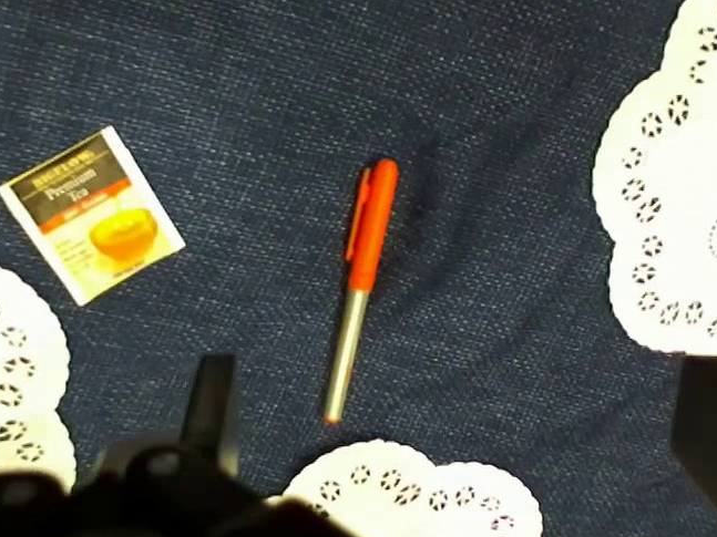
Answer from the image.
> Planning a pinch grasp: is the tea packet narrower than the 7.7 cm finger gap? Reply YES or NO.
YES
> Tell me the distance from the camera to the tea packet. Round it.
Estimated at 36 cm.
